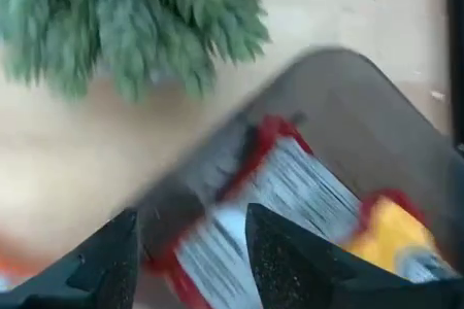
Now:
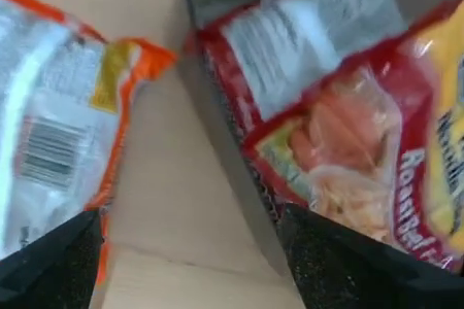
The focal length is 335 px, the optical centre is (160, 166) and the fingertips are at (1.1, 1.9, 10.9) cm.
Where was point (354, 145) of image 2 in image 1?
out of view
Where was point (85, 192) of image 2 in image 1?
out of view
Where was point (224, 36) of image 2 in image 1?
[178, 260]
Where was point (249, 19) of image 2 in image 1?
[194, 239]
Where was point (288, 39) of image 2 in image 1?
[235, 254]
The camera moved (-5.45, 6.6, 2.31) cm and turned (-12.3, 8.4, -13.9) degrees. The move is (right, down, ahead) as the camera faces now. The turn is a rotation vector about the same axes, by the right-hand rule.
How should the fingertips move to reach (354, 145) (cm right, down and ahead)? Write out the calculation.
Same point in image 1: out of view, so can't triangulate
Depth ~ 13.3 cm
Right of the camera = (x - centre x) * depth / focal length = (354 - 160) * 13.3 / 335 = 7.7 cm
Down from the camera = (y - centre y) * depth / focal length = (145 - 166) * 13.3 / 335 = -0.8 cm
From the fingertips = (right, down, depth) - fingertips = (7.7, -0.8, 13.3) - (1.1, 1.9, 10.9) = (6.6, -2.7, 2.4) cm
Would closing now pinch that exact spot? no
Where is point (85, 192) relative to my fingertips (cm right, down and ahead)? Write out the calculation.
Same point in image 1: out of view, so can't triangulate
Depth ~ 15.5 cm
Right of the camera = (x - centre x) * depth / focal length = (85 - 160) * 15.5 / 335 = -3.5 cm
Down from the camera = (y - centre y) * depth / focal length = (192 - 166) * 15.5 / 335 = 1.2 cm
From the fingertips = (right, down, depth) - fingertips = (-3.5, 1.2, 15.5) - (1.1, 1.9, 10.9) = (-4.6, -0.7, 4.6) cm
Would closing now pinch that exact spot? no
